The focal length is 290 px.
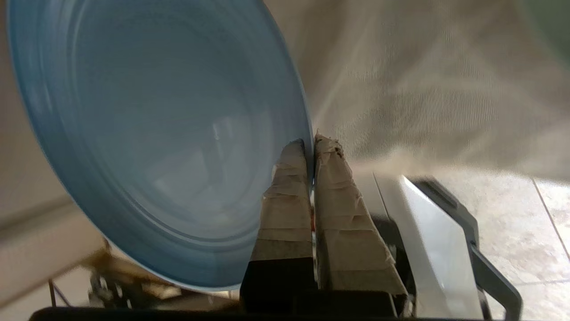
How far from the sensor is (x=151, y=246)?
0.672 feet

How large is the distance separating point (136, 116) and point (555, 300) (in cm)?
87.5

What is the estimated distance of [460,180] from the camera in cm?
64.1

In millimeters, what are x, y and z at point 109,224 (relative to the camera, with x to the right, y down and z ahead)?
(-127, 46, 204)

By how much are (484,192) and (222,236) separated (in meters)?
0.636

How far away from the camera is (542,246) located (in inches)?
23.60

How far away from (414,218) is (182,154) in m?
0.367

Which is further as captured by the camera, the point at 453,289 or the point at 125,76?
the point at 453,289

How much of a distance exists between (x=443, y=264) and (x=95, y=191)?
1.539 ft

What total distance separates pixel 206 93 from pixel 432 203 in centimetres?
37.1

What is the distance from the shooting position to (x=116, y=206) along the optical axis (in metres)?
0.209

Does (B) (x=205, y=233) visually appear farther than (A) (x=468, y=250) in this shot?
No

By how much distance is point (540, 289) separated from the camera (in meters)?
0.627

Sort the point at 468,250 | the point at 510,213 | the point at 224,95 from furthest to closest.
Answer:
the point at 510,213 → the point at 468,250 → the point at 224,95

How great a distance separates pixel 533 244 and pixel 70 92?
82.1 centimetres

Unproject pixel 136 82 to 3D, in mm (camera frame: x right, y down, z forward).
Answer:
(-102, -53, 193)

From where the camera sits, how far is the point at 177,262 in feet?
0.653

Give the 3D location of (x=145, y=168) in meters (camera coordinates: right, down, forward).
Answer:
(-0.105, 0.006, 0.212)

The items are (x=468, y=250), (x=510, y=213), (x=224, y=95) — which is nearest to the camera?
(x=224, y=95)

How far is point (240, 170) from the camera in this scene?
0.192m

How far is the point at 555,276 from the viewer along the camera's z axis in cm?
60.5

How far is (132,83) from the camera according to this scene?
0.193 m

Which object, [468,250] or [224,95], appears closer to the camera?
[224,95]
